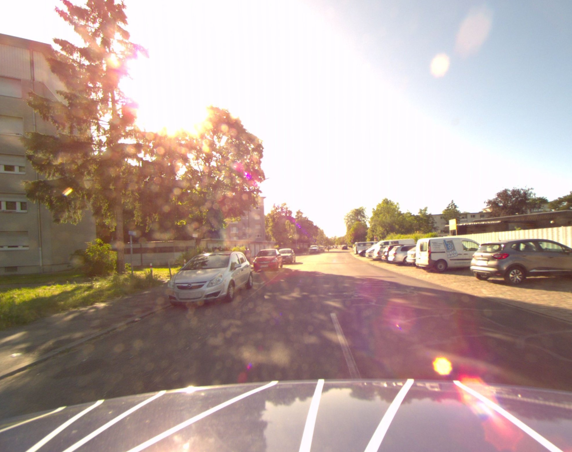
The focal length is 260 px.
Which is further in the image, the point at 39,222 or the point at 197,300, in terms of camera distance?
the point at 39,222

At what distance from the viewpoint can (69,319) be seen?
728 cm

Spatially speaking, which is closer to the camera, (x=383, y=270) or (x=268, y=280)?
(x=268, y=280)

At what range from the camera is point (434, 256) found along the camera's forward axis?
12282 mm

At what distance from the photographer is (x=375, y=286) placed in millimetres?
9798

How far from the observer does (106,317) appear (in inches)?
291

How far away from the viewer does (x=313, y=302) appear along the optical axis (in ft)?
25.0

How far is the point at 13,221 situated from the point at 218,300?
21892mm

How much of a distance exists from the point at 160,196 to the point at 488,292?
657 inches

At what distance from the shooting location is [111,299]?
372 inches

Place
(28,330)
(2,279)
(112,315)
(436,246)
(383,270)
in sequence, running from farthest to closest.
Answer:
(2,279), (383,270), (436,246), (112,315), (28,330)

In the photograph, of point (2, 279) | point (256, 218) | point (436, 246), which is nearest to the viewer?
point (436, 246)

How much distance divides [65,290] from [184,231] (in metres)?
33.1

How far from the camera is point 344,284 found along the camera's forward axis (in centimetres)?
1071

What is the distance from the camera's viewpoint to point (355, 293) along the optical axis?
28.3 ft

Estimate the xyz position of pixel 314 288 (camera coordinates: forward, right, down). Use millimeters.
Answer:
(10194, 1205, 2462)

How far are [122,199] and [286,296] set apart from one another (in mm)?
13838

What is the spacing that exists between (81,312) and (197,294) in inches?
139

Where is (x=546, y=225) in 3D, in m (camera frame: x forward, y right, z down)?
(19.51, 22.05, -0.15)

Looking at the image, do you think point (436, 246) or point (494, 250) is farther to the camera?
point (436, 246)

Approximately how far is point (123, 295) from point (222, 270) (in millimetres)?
4143

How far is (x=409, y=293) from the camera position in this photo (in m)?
8.18

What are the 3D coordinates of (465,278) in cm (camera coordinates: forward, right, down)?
(1063, 806, 232)
